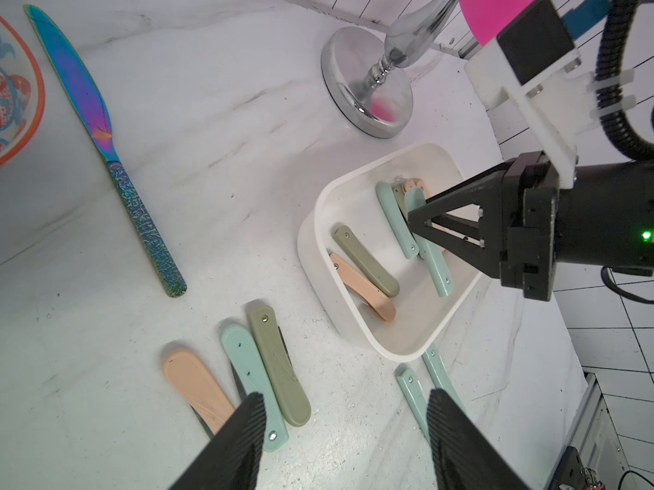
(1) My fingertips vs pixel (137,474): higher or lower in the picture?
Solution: Higher.
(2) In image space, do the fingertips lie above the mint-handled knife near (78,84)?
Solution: No.
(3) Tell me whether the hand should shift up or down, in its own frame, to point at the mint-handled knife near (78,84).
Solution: Up.
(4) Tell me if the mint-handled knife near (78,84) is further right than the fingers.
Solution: No.
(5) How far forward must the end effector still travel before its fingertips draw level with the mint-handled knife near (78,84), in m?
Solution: 0.169 m.
